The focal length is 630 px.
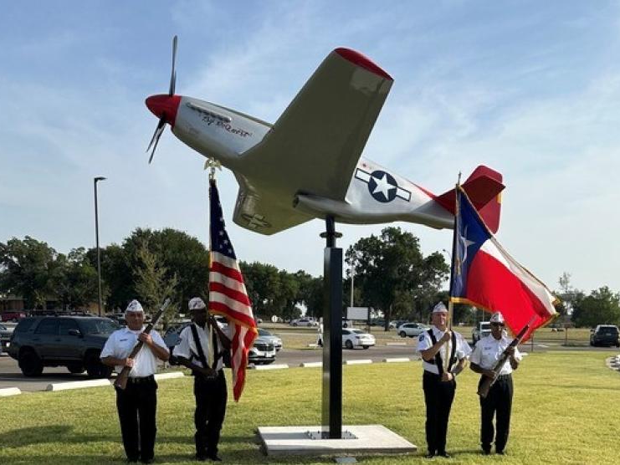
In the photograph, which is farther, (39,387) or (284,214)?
(39,387)

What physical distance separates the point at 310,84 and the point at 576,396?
9.57m

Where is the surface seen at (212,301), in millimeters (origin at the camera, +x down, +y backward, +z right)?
(851, -7741, -1197)

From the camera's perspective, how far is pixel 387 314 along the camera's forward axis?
76.4 meters

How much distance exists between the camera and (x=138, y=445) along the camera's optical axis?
7123 mm

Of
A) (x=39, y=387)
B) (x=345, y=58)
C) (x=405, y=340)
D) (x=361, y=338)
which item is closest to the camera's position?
(x=345, y=58)

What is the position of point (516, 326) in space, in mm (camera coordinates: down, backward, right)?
(1105, -7339, 2427)

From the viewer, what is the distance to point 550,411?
438 inches

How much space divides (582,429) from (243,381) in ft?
17.5

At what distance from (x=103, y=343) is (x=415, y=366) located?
997 centimetres

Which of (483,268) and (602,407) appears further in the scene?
(602,407)

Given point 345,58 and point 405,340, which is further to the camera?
point 405,340

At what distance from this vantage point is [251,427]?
9.31 meters

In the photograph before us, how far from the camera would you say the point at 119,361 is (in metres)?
6.77

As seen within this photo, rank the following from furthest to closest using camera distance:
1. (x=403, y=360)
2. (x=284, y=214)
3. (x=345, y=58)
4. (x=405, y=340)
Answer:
(x=405, y=340) > (x=403, y=360) > (x=284, y=214) > (x=345, y=58)

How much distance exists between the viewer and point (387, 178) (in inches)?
356

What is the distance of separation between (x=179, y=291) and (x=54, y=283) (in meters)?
34.9

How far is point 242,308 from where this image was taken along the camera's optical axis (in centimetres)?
777

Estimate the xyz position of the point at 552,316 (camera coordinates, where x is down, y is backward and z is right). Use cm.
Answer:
(99, -735, 285)

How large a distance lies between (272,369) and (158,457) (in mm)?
11100

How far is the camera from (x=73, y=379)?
16.8 meters

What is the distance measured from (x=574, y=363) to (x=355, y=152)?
63.0 feet

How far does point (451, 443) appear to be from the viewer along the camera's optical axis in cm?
834
